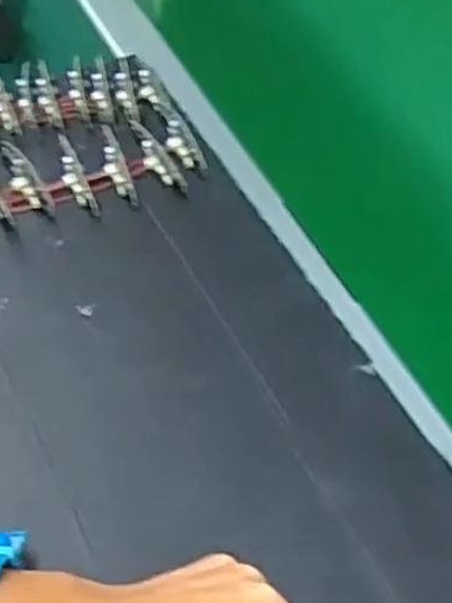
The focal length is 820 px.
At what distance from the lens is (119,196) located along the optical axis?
56.0 centimetres

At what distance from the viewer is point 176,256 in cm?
52.6

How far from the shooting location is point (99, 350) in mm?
479

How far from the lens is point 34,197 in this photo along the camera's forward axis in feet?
1.767

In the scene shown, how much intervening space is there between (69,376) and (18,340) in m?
0.039

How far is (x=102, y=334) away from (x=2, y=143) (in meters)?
0.161

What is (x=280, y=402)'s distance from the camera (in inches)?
18.58

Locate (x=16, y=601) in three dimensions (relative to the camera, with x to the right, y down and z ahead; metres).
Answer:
(-0.089, 0.127, 0.333)

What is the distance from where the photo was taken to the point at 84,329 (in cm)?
48.9

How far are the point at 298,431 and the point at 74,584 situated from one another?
163 millimetres

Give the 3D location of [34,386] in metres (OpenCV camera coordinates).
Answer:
(-0.108, 0.048, 0.456)

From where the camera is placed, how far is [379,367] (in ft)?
1.604

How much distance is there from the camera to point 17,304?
0.491 meters

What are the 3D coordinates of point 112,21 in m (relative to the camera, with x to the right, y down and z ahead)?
(-0.102, -0.246, 0.753)

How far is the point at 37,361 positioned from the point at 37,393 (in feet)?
0.072

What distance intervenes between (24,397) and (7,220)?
13.7 centimetres

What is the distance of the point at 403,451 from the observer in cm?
44.7
